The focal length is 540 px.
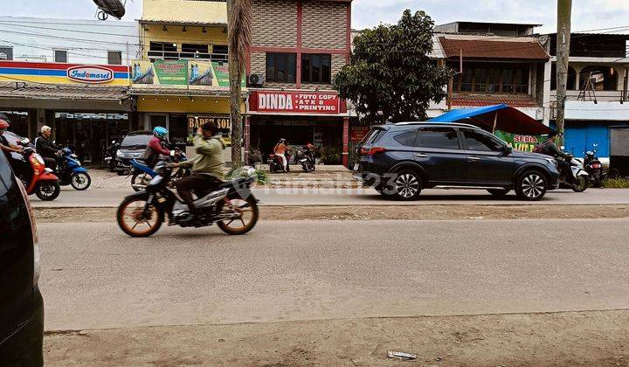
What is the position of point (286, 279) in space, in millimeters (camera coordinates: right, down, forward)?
(-304, 1026, 5773)

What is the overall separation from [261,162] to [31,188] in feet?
52.4

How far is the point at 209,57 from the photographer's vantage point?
28.0m

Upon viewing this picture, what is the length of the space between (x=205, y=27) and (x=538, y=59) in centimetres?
1830

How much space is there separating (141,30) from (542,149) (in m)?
20.8

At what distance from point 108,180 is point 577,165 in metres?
15.6

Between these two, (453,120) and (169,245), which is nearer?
(169,245)

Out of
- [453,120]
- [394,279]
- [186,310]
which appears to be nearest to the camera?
[186,310]

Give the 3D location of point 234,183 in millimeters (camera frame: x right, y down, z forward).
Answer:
(-1175, -6, 7914)

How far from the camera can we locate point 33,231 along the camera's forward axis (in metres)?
2.30

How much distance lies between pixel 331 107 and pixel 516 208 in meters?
16.7

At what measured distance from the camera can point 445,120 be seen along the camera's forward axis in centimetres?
1817

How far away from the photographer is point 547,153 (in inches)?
627

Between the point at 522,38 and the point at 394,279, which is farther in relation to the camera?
the point at 522,38

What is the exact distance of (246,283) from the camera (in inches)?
220

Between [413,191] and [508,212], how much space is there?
2591 millimetres

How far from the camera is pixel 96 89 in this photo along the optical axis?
82.5 feet

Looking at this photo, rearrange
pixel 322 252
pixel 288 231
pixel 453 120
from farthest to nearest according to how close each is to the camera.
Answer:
pixel 453 120 > pixel 288 231 > pixel 322 252

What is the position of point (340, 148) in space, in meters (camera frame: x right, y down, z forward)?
(1.37, -1.87, 28.53)

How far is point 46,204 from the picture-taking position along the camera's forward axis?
1153cm

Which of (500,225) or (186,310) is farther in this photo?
(500,225)

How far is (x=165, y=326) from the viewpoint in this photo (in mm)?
4316

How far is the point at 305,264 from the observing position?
643 cm
